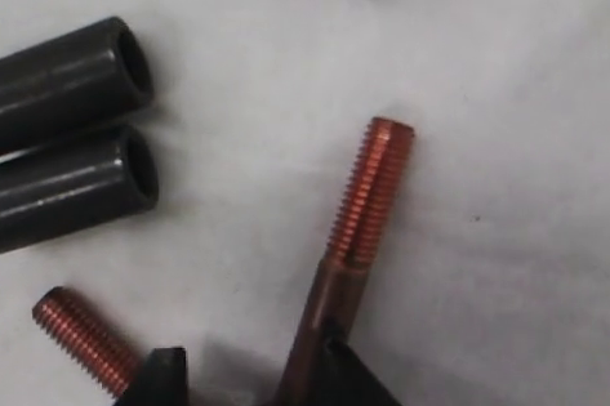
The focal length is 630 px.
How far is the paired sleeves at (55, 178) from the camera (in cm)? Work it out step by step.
Physical size: about 1.7 cm
Edge pixels: (47, 149), (72, 232)
Size in the image = sqrt((72 - 47)^2 + (232 - 149)^2) = 87 px
Depth = focal length * physical size / size in the image = 630 * 1.7 / 87 = 12.3 cm
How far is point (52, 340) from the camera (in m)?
0.144
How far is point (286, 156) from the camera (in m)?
0.128
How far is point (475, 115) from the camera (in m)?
0.121
